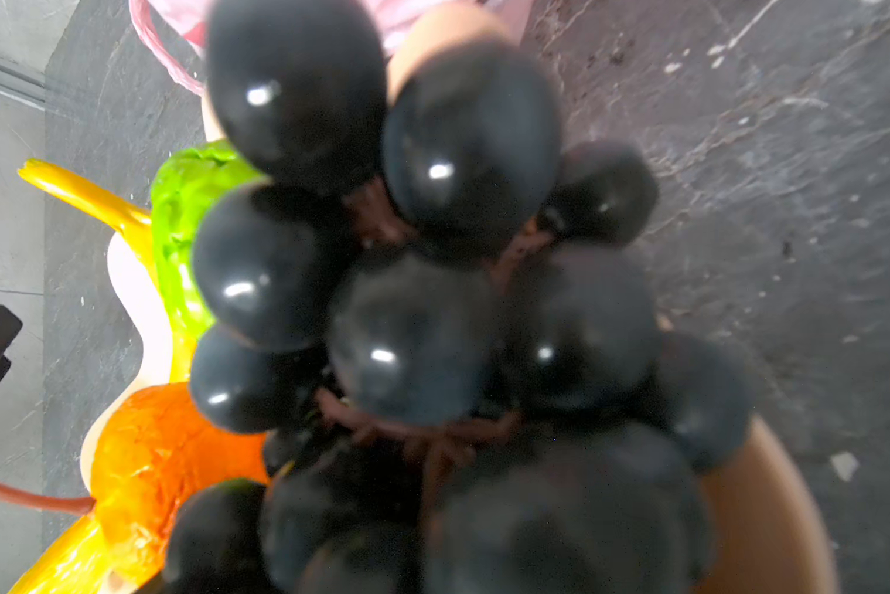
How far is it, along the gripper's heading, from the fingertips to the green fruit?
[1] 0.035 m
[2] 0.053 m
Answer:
2
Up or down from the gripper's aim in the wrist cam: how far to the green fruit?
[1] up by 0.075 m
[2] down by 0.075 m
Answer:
1
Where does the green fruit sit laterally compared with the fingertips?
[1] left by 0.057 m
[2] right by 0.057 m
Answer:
1
